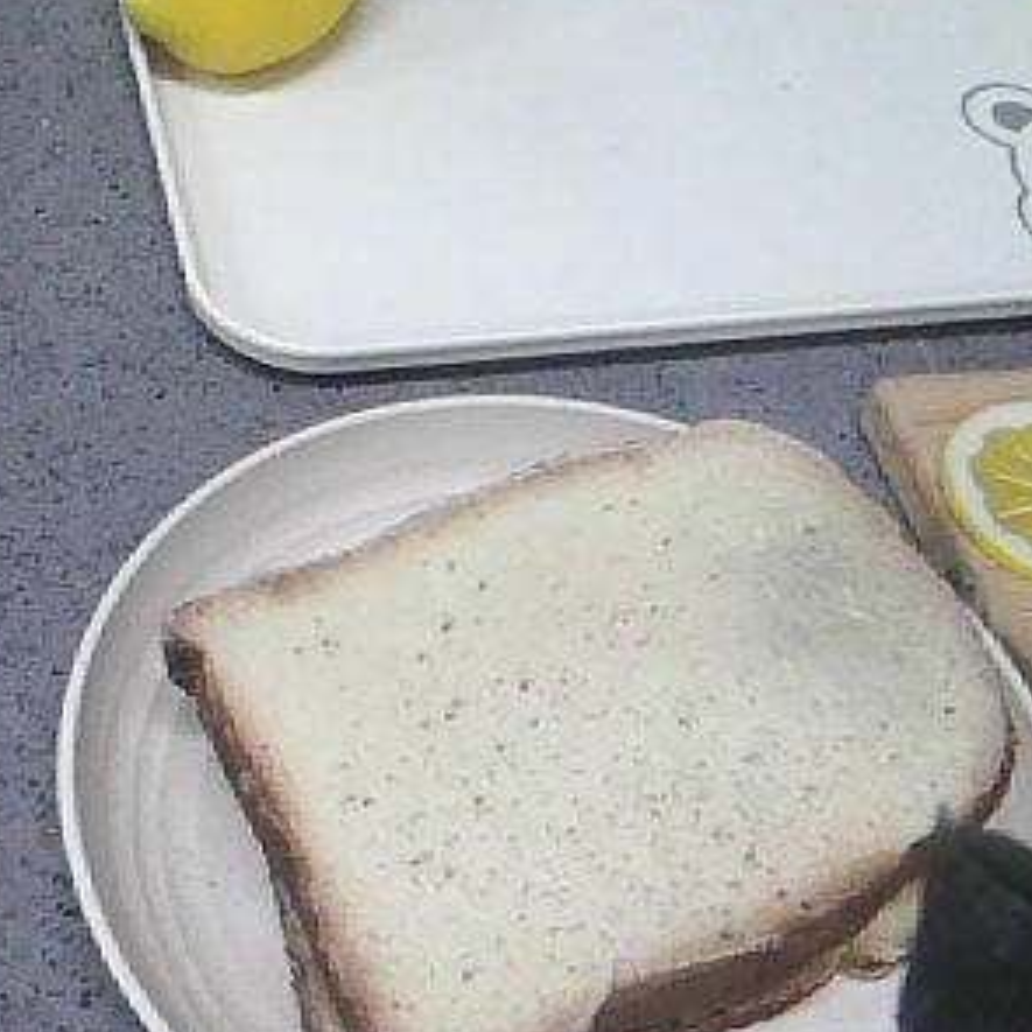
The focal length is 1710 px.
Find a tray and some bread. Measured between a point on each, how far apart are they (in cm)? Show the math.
Tray: pixel (708, 75), depth ≈ 53.6 cm
Bread: pixel (592, 750), depth ≈ 30.6 cm
Gap in the image plane ≈ 19.6 cm
Depth gap = 53.6 - 30.6 = 23.0 cm
Distance = √(gap in the image plane² + depth gap²) = √(19.6² + 23.0²) = 30.2 cm
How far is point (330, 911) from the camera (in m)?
0.289
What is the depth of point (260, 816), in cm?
30.4
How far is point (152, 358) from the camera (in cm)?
43.0
